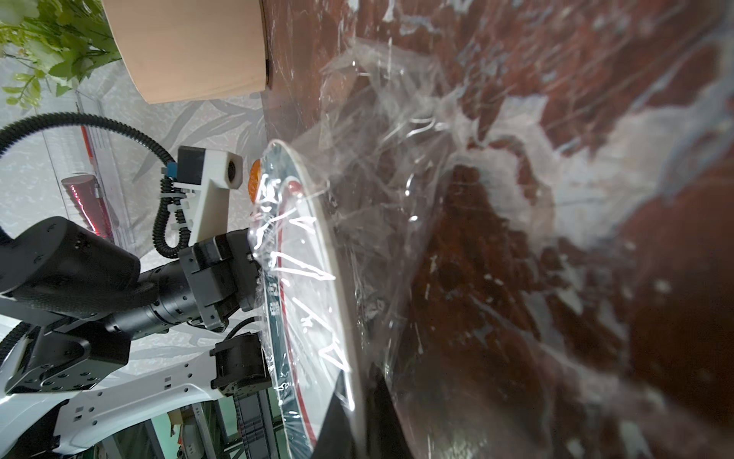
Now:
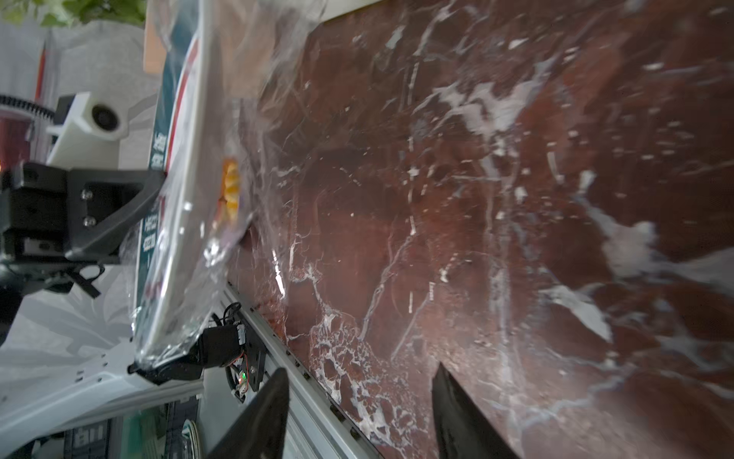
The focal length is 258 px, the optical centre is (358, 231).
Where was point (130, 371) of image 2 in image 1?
[213, 386]
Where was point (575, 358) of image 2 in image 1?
out of view
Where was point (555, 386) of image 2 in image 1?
out of view
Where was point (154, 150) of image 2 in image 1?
hidden
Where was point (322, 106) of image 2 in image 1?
[308, 106]
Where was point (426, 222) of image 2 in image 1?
[436, 344]
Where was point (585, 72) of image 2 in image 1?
out of view
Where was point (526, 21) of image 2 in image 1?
out of view
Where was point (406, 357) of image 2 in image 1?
out of view
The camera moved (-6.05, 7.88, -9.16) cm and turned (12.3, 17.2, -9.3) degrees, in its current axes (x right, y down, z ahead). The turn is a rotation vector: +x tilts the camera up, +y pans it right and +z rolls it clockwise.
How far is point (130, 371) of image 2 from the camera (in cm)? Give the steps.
Same point in image 1: (213, 386)
Lens distortion: small, but non-square pixels can throw off triangulation
Depth: about 35.4 cm
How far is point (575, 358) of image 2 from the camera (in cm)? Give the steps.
Same point in image 1: out of view, so can't triangulate
Depth: about 12.5 cm
